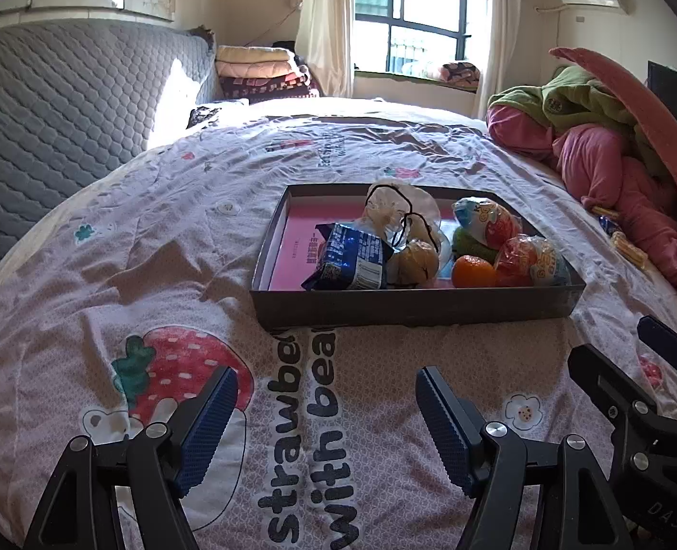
How far is pixel (569, 280) from me, looking through this camera in centimeters? Roughly is fine.
Around 21 centimeters
depth of pixel (321, 53)
(in centimeters) Roughly is fine.
Around 203 centimeters
From the camera's viewpoint, is pixel (403, 169) closer in than pixel (447, 410)? (Y/N)
N
Does pixel (516, 84) appear deeper in the image than pixel (420, 237)? (Y/N)
Y
does the camera sit more than 20 centimeters from pixel (336, 155)
(Y/N)
Y
Q: distance between pixel (447, 410) and pixel (321, 53) in centimeters? Roughly is fine.
Around 276 centimeters
Measure pixel (516, 84) to pixel (569, 280), straight line. (in centimeters) Roughly is fine.
Around 333 centimeters
